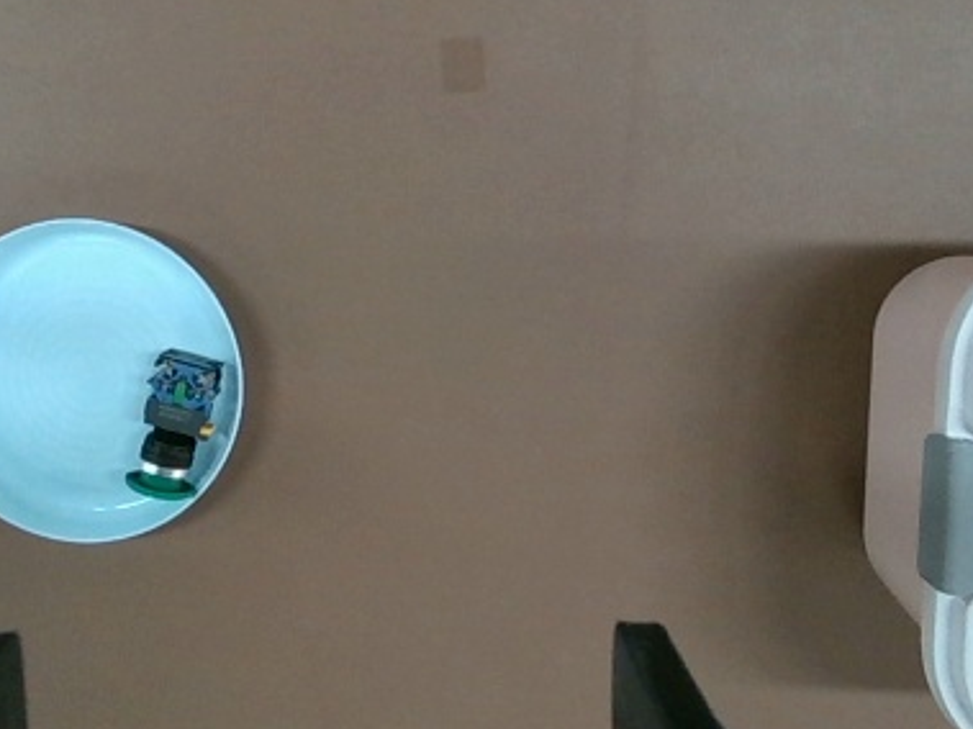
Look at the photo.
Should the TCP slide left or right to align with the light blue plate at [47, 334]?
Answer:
left
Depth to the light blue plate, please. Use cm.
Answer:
57.1 cm
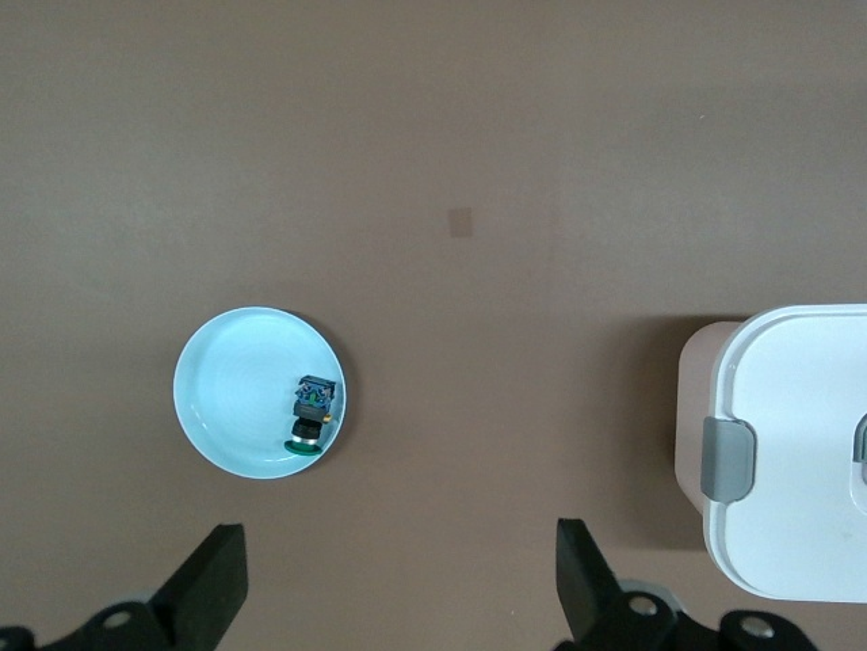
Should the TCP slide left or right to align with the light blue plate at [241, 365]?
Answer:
left
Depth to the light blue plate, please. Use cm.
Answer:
56.5 cm
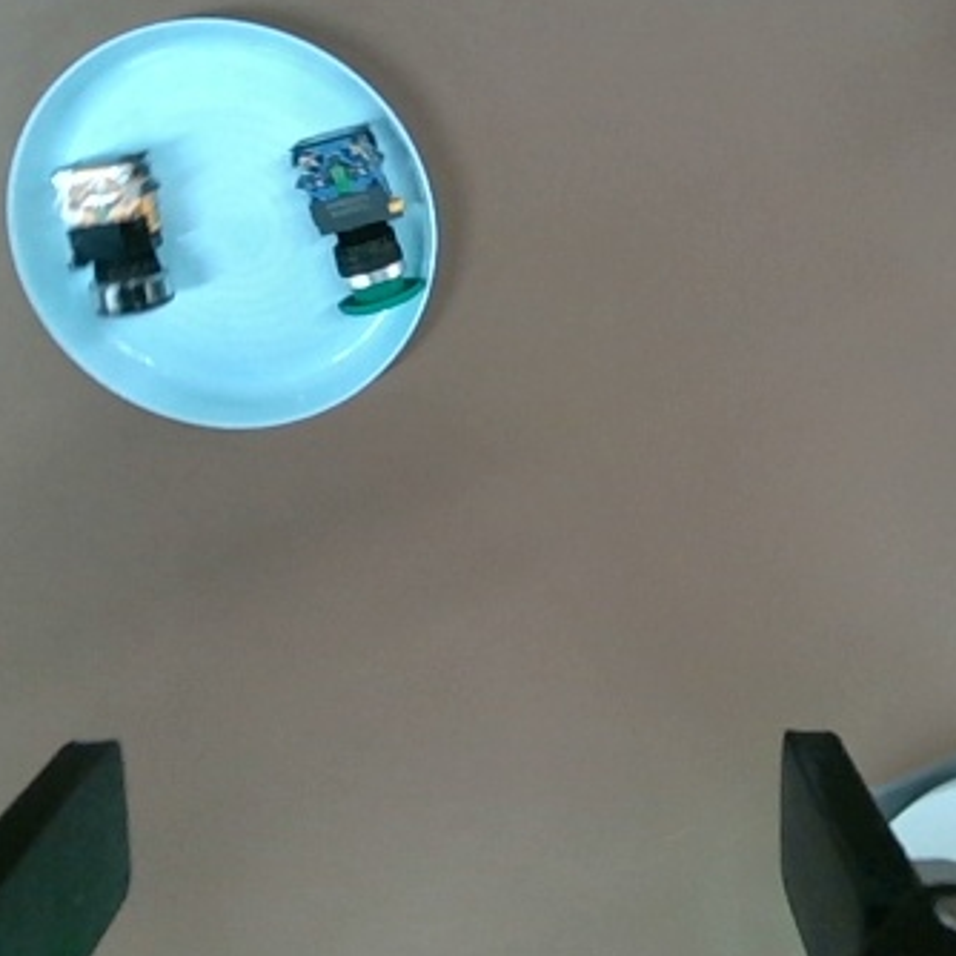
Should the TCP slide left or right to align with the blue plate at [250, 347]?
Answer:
left
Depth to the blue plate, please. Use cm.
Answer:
52.2 cm
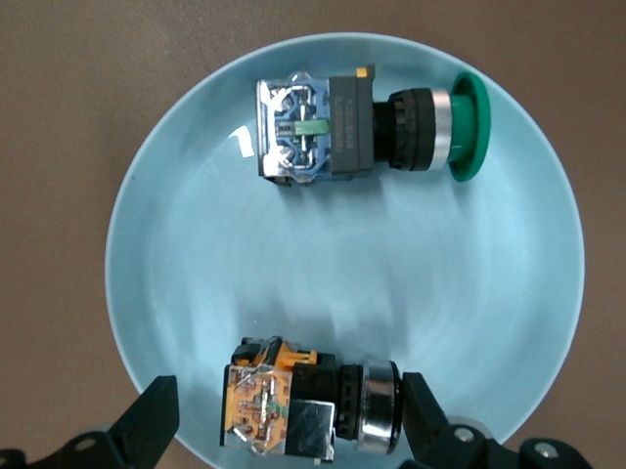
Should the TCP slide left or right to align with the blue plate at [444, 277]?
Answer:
right
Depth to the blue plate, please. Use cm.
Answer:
16.3 cm
